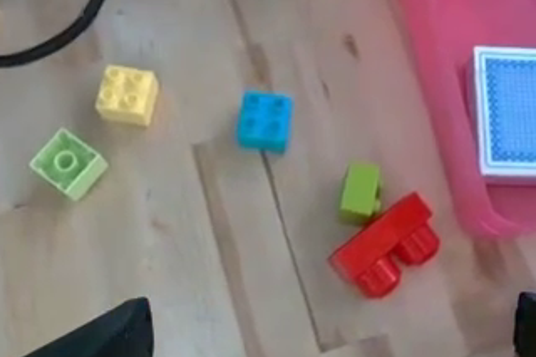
Input: Would denying that the red block at (382, 247) is to the right of the card at (525, 111) be a mistake?
Output: no
Input: Measuring how far the card at (525, 111) is from the red block at (382, 247), with the tape's end hooked on the red block at (382, 247), which way does the tape run across the photo: right or left?
Output: right
